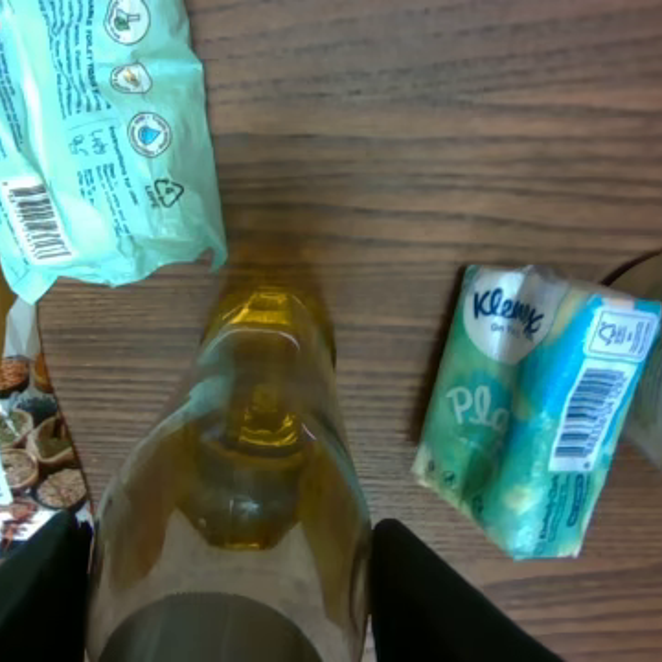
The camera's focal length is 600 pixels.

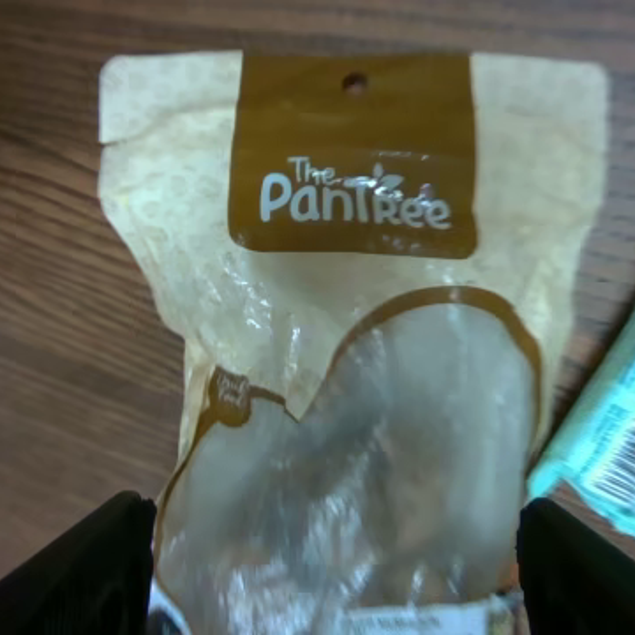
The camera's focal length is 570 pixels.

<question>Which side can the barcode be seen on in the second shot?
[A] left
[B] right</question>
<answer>B</answer>
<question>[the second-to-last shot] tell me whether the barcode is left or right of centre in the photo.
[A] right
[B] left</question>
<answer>A</answer>
